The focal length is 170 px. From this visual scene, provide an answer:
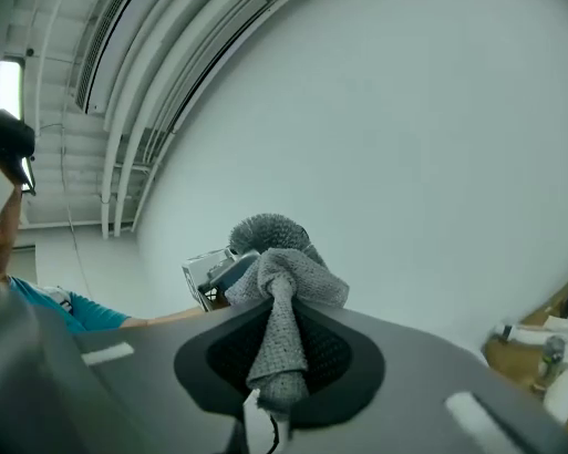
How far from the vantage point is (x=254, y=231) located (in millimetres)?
140

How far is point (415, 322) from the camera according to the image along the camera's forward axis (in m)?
0.44

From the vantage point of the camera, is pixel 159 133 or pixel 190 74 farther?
pixel 159 133

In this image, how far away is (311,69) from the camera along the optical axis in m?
0.55

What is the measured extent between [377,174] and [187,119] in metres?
1.40

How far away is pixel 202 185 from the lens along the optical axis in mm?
998

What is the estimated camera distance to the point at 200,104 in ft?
3.21

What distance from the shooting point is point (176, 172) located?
1192 millimetres

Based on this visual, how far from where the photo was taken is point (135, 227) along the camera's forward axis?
1.98m

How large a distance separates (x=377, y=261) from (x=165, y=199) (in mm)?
1654

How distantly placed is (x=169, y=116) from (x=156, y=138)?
0.785 ft

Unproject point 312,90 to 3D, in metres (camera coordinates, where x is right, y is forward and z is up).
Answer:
(0.117, 0.565, 0.569)

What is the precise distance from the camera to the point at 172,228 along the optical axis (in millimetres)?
1290

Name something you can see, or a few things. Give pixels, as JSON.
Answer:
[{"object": "bunched grey knitted cloth", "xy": [284, 292]}]

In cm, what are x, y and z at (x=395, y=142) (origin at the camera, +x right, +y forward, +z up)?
(36.1, 43.6, 27.0)

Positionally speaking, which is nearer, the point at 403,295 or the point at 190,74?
the point at 403,295

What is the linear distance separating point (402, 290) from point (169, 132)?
1723 mm

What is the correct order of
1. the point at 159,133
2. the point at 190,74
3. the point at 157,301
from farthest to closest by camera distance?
the point at 157,301 → the point at 159,133 → the point at 190,74
